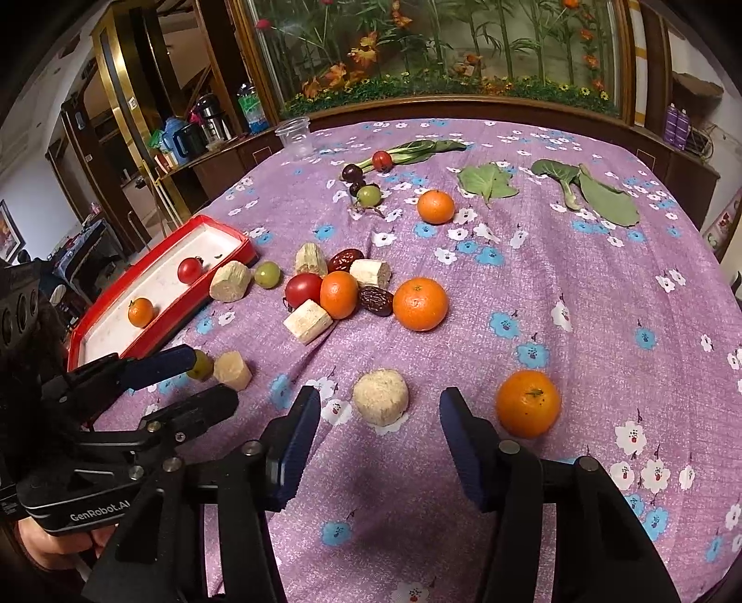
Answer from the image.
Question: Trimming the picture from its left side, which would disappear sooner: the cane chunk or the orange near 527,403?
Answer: the cane chunk

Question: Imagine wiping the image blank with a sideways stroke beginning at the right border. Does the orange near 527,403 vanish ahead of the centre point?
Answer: yes

